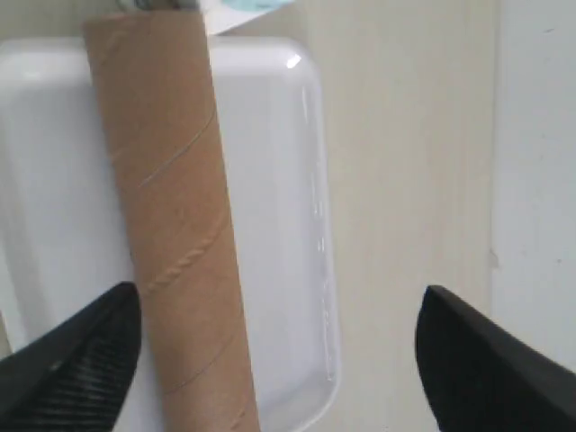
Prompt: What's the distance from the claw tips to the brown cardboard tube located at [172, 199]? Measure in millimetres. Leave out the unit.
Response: 88

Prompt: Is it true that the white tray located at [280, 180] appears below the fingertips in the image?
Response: No

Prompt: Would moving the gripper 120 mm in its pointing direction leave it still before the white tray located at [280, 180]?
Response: Yes

